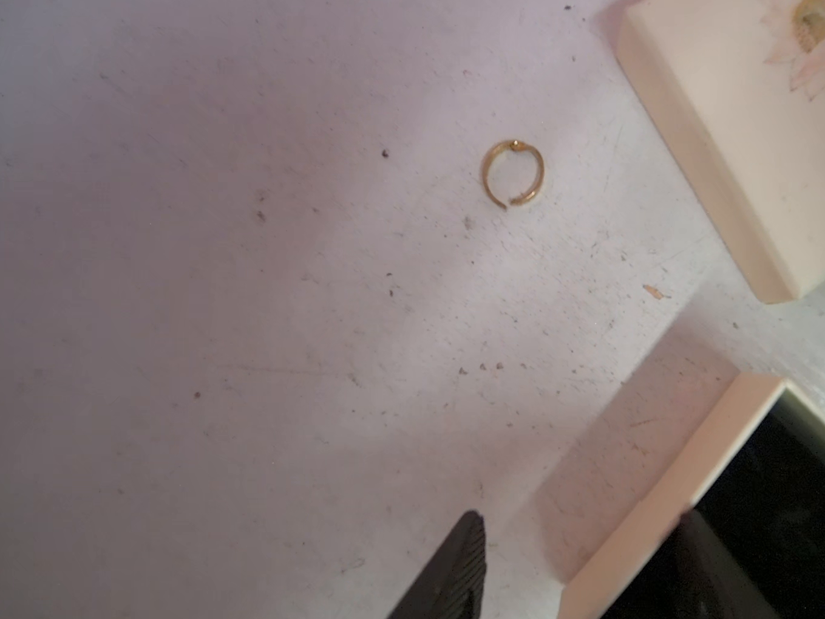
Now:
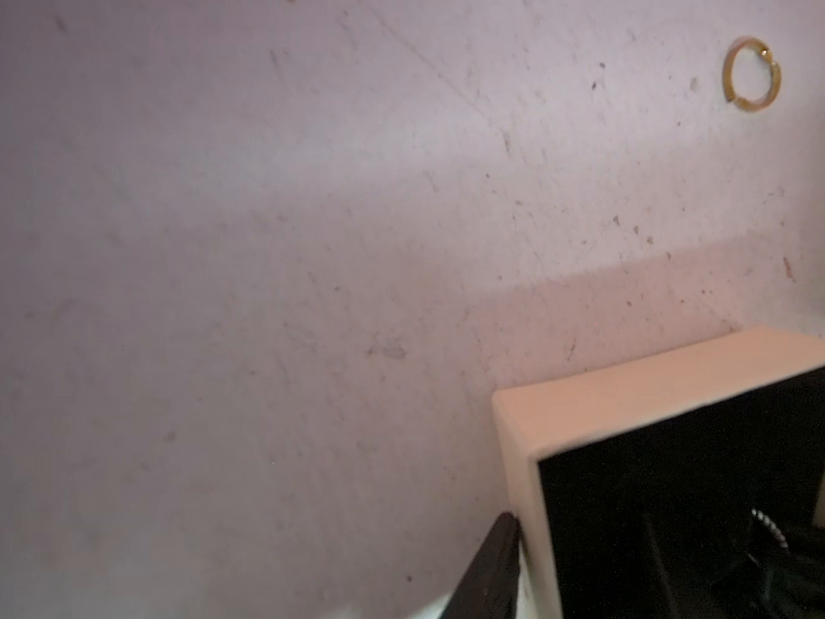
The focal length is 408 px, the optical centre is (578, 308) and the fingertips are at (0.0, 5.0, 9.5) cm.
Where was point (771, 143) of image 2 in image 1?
[569, 204]
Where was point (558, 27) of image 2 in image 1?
[345, 277]
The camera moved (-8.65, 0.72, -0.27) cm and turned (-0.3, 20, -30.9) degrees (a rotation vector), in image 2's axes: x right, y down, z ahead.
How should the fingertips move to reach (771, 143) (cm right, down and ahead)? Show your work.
Match in image 1: (569, 204)
Lens distortion: small
Without the rotation = (569, 204) rotated by (0.3, -20, 30.9) degrees = (487, 169)
Shift in x = 487 - 771 = -284 px
Pixels from centre = 487 - 578 = -91 px
Depth = (focal length · move right - pixels from centre · move ahead) / shift = (408 · (-8.65) - (-91) · (-0.27)) / (-284) = (-3529.2 - 24.57) / (-284) = -3553.77 / (-284) = 12.5 cm
Right of the camera ≈ 5.9 cm
Down from the camera ≈ -4.7 cm
Offset = (right, down, depth) - fingertips = (5.9, -4.7, 12.5) - (0.0, 5.0, 9.5) = (5.9, -9.7, 3.0) cm
Between the fingers? no
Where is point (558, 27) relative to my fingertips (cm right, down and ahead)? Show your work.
Match in image 1: (345, 277)
Lens distortion: small
Without the rotation = (345, 277) rotated by (0.3, -20, 30.9) degrees = (180, 68)
Shift in x = 180 - 558 = -378 px
Pixels from centre = 180 - 578 = -398 px
Depth = (focal length · move right - pixels from centre · move ahead) / shift = (408 · (-8.65) - (-398) · (-0.27)) / (-378) = (-3529.2 - 107.46) / (-378) = -3636.66 / (-378) = 9.6 cm
Right of the camera ≈ -0.5 cm
Down from the camera ≈ -6.2 cm
Offset = (right, down, depth) - fingertips = (-0.5, -6.2, 9.6) - (0.0, 5.0, 9.5) = (-0.5, -11.2, 0.1) cm
Between the fingers? no
